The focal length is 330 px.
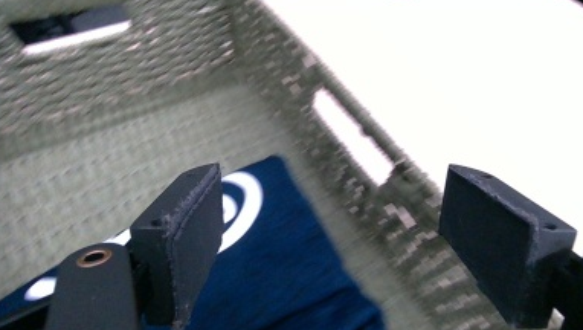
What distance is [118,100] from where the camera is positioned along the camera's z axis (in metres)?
0.33

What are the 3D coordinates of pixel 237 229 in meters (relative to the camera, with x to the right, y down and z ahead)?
(-0.035, 0.042, 0.218)

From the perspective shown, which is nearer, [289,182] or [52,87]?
[289,182]

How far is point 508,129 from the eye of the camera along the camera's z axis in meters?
0.35

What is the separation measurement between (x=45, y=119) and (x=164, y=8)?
0.15 metres

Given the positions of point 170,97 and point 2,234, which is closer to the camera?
point 2,234

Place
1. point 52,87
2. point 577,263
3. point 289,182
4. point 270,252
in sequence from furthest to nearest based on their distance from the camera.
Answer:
point 52,87
point 289,182
point 270,252
point 577,263

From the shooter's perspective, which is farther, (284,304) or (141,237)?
(284,304)

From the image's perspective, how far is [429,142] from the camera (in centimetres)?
33.5

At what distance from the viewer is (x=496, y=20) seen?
0.46 m

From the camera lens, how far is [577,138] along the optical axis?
1.157 ft

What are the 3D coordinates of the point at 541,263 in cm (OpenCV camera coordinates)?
(5.2, 2.1, 6.7)

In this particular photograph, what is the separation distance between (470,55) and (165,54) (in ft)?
1.20

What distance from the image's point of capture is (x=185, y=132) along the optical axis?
0.32 m

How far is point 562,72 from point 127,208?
1.727 ft

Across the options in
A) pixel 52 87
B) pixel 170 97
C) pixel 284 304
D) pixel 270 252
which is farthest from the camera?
pixel 170 97

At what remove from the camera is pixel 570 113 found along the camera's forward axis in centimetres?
37.2

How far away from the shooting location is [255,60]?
12.21 inches

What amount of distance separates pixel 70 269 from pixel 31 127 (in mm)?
320

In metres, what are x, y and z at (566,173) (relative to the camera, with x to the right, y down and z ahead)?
(0.281, 0.009, 0.325)

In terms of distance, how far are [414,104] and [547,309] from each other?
1.050 ft

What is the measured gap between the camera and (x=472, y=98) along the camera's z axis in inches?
14.72

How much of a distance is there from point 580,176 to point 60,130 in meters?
0.51
